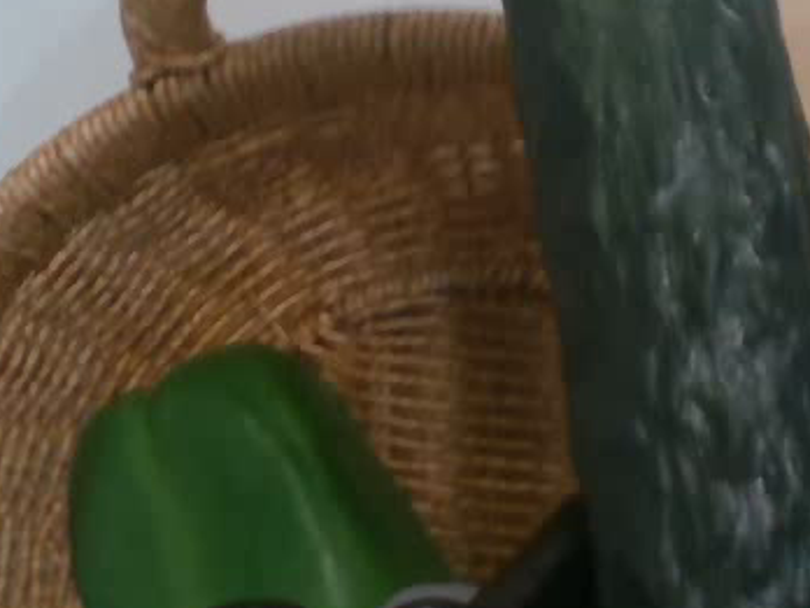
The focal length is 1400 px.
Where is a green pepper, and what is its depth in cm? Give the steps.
Position in the image: (243, 504)
Edges: (80, 590), (372, 444)
Span in the image = sqrt((372 - 80)**2 + (590 - 444)**2) = 326 px
Physical span ~ 7.1 cm
Depth = focal length * physical span / span in the image = 1400 * 7.1 / 326 = 30.5 cm
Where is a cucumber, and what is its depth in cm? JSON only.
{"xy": [694, 285], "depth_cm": 14.6}
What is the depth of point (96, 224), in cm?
31.9
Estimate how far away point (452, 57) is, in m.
0.282
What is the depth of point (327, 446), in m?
0.289
